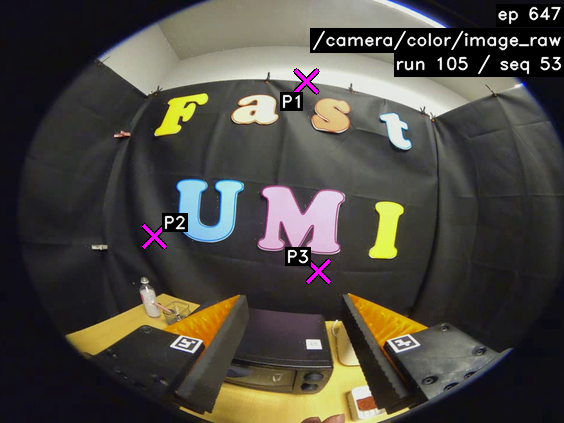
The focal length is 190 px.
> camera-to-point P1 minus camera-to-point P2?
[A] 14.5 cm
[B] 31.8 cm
[A] 14.5 cm
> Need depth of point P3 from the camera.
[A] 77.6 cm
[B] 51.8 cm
[A] 77.6 cm
